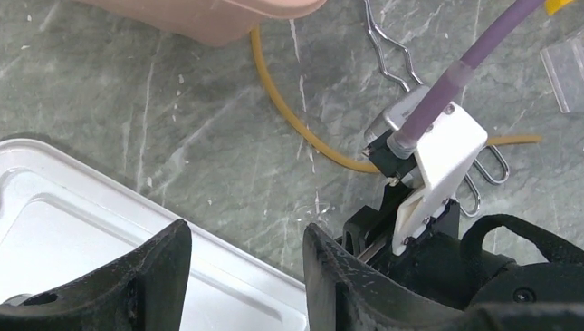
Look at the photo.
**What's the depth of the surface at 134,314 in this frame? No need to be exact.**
The surface at 134,314 is at a depth of 8 centimeters.

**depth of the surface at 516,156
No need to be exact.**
The surface at 516,156 sits 43 centimeters from the camera.

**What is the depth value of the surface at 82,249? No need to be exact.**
The surface at 82,249 is at a depth of 26 centimeters.

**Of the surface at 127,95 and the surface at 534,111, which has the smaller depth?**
The nearer to the camera, of the surface at 127,95 and the surface at 534,111, is the surface at 127,95.

